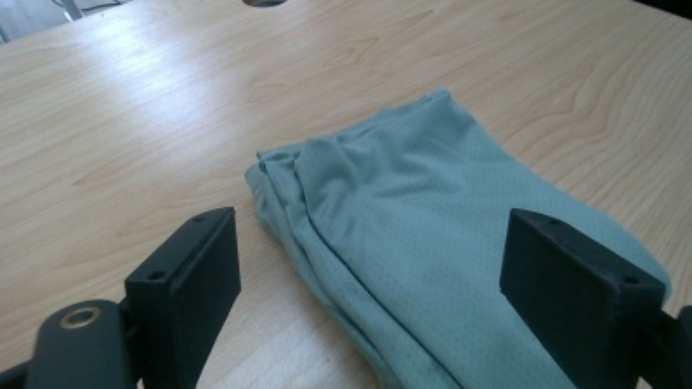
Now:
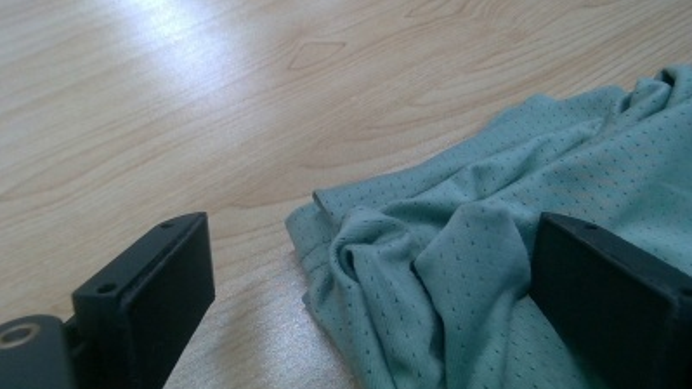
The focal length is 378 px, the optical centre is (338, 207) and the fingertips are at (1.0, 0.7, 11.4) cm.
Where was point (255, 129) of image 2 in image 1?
[228, 136]
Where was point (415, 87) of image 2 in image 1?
[324, 108]
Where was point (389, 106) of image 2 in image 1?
[308, 119]
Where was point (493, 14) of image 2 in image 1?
[377, 62]
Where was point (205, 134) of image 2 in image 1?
[198, 141]
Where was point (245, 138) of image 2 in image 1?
[222, 141]
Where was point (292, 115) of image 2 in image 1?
[250, 127]
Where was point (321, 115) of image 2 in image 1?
[268, 126]
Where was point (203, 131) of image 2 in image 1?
[197, 139]
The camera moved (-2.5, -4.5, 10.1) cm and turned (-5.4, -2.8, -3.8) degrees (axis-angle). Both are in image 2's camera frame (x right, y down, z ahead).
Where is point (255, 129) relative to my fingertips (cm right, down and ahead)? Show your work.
Match in image 1: (228, 136)
Lens distortion: small
With the camera's turn undone = (228, 136) rotated by (5.4, 2.8, 3.8) degrees = (252, 93)
Shift in y = 93 − 129 = -36 px
Pixels from centre = 93 − 207 = -114 px
Depth = (focal length × move down − pixels from centre × move ahead) / shift = (378 × (-4.5) − (-114) × 10.1) / (-36) = (-1701 − (-1151.4)) / (-36) = -549.6 / (-36) = 15.3 cm
Right of the camera = (x − centre x) × depth / focal length = (255 − 338) × 15.3 / 378 = -3.4 cm
Down from the camera = (y − centre y) × depth / focal length = (129 − 207) × 15.3 / 378 = -3.2 cm
From the fingertips = (right, down, depth) − fingertips = (-3.4, -3.2, 15.3) − (1.0, 0.7, 11.4) = (-4.4, -3.9, 3.9) cm
Is that point where the fingertips would close? no
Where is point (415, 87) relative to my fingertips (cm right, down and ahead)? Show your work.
Match in image 1: (324, 108)
Lens distortion: small
With the camera's turn undone = (324, 108) rotated by (5.4, 2.8, 3.8) degrees = (350, 69)
Shift in x = 350 − 415 = -65 px
Pixels from centre = 350 − 338 = 12 px
Depth = (focal length × move right − pixels from centre × move ahead) / shift = (378 × (-2.5) − 12 × 10.1) / (-65) = (-945 − 121.2) / (-65) = -1066.2 / (-65) = 16.4 cm
Right of the camera = (x − centre x) × depth / focal length = (415 − 338) × 16.4 / 378 = 3.3 cm
Down from the camera = (y − centre y) × depth / focal length = (87 − 207) × 16.4 / 378 = -5.2 cm
From the fingertips = (right, down, depth) − fingertips = (3.3, -5.2, 16.4) − (1.0, 0.7, 11.4) = (2.3, -5.9, 5.0) cm
Is that point where the fingertips would close? no
